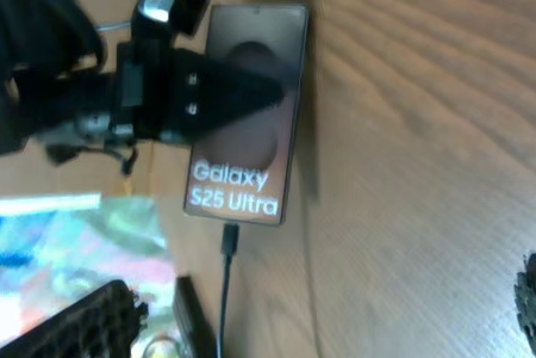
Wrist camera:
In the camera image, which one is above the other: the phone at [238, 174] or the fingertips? In the camera image, the phone at [238, 174] is above the fingertips.
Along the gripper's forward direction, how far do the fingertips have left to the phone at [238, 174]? The phone at [238, 174] is 0.177 m ahead.
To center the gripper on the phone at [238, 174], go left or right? For the phone at [238, 174], it's left.
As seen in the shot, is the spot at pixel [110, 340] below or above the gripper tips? In the shot, the spot at pixel [110, 340] is below the gripper tips.
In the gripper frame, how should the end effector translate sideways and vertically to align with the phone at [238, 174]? Go 0.055 m left and 0.057 m down.
